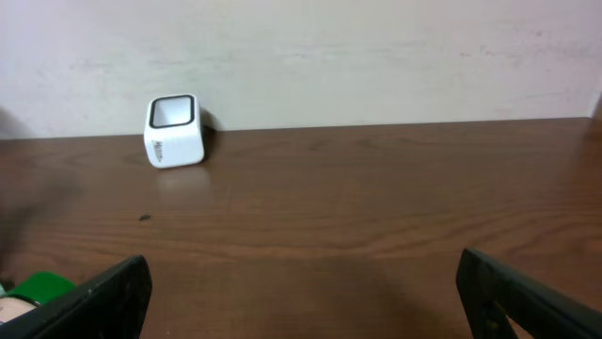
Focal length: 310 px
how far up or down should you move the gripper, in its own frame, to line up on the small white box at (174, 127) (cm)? 6.7 centimetres down
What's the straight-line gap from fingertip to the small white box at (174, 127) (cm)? 43.4 centimetres
